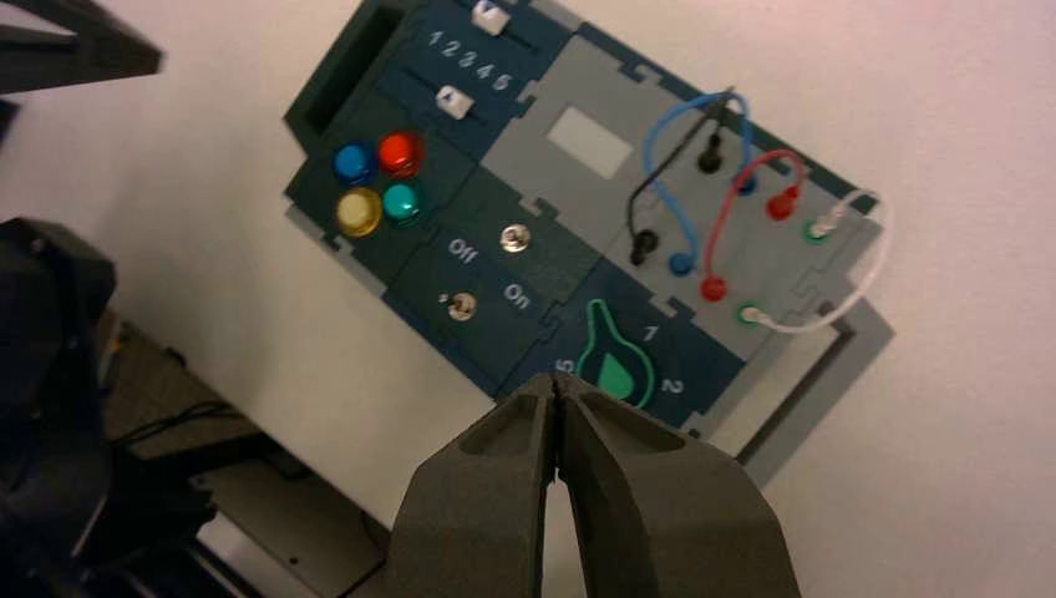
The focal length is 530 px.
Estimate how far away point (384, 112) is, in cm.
35.4
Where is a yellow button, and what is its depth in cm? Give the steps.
Position in the image: (361, 202)
Edges: (359, 188), (359, 237)
Apparent size = 237 - 188 = 49 px
Real size ≈ 3.2 cm
Distance = focal length * real size / apparent size = 530 * 3.2 / 49 = 34.6 cm
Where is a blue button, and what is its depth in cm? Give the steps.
Position in the image: (354, 158)
Edges: (333, 164), (376, 164)
Apparent size = 376 - 333 = 43 px
Real size ≈ 2.9 cm
Distance = focal length * real size / apparent size = 530 * 2.9 / 43 = 35.7 cm
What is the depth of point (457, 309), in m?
0.331
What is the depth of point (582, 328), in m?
0.311
